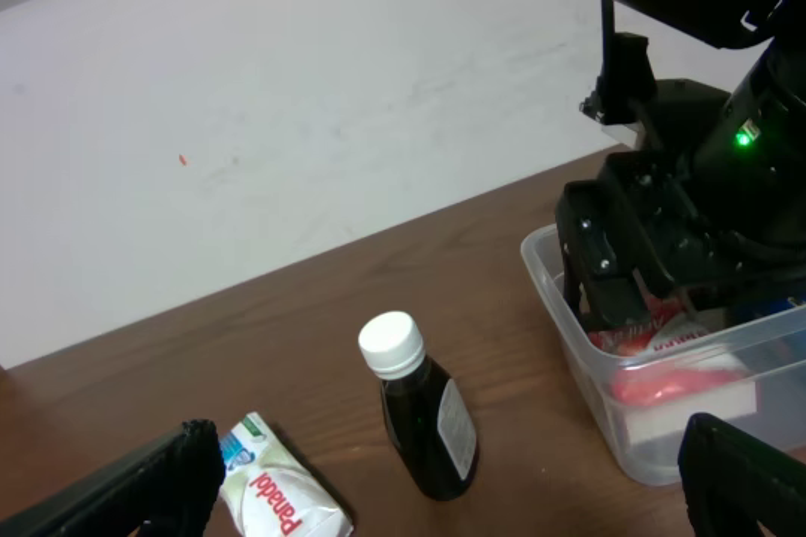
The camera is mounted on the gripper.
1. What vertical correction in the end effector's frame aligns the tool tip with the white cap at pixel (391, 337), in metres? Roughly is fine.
0.06 metres down
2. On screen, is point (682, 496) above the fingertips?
no
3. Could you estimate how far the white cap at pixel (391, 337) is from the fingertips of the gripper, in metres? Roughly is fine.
0.14 metres
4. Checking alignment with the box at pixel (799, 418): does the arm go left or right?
right
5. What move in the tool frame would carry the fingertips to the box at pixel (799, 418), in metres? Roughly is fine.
0.17 metres right / 0.09 metres down / 0.10 metres forward
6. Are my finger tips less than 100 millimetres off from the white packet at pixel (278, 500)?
no
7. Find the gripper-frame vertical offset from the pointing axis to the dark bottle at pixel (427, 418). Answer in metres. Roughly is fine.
0.11 metres down
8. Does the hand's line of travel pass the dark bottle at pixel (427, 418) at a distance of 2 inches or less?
no
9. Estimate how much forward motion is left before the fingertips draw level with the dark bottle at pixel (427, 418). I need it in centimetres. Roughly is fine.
12 centimetres
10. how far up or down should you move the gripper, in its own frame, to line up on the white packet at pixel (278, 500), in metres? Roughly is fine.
0.17 metres down
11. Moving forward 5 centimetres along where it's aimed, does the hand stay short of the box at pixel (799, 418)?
yes
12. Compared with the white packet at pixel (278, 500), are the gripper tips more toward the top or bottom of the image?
top
